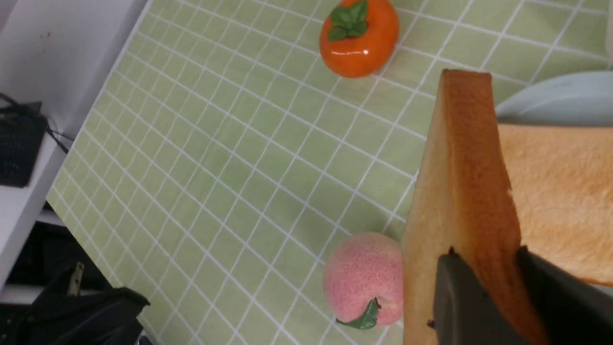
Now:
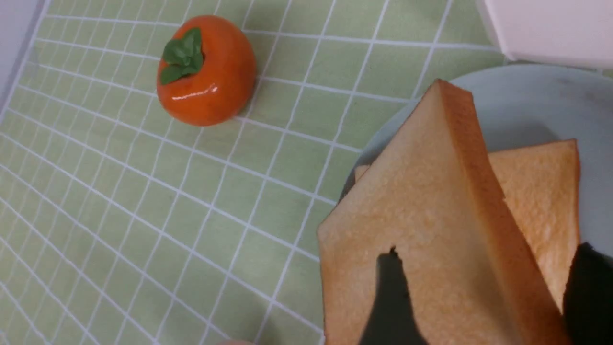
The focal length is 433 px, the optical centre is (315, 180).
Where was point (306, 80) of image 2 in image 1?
[439, 55]
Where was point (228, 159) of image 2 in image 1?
[361, 106]
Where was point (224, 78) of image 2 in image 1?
[379, 44]
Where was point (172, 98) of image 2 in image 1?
[333, 53]
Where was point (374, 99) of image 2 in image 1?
[497, 78]
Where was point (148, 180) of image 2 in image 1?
[284, 114]
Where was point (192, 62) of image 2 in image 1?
[355, 27]
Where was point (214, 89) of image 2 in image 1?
[367, 51]
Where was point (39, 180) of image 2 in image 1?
[173, 100]
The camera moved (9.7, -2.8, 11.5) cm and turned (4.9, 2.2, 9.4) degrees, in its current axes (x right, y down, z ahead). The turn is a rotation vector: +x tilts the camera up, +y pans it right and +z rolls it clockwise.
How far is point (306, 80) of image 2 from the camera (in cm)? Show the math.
Same point in image 1: (439, 55)
Lens distortion: small
With the camera's turn undone = (439, 55) rotated by (-4.9, -2.2, -9.4) degrees = (400, 79)
Disparity in x = 400 - 306 = 94 px
Pixels from centre = 400 - 315 = 85 px
Depth = (focal length · move right - pixels from centre · move ahead) / disparity = (433 · 9.7 - 85 · 11.5) / 94 = (4200.1 - 977.5) / 94 = 3222.6 / 94 = 34.3 cm
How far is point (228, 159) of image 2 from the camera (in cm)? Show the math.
Same point in image 1: (361, 106)
Lens distortion: small
With the camera's turn undone = (361, 106) rotated by (-4.9, -2.2, -9.4) degrees = (334, 139)
Disparity in x = 334 - 228 = 106 px
Pixels from centre = 334 - 315 = 19 px
Depth = (focal length · move right - pixels from centre · move ahead) / disparity = (433 · 9.7 - 19 · 11.5) / 106 = (4200.1 - 218.5) / 106 = 3981.6 / 106 = 37.6 cm
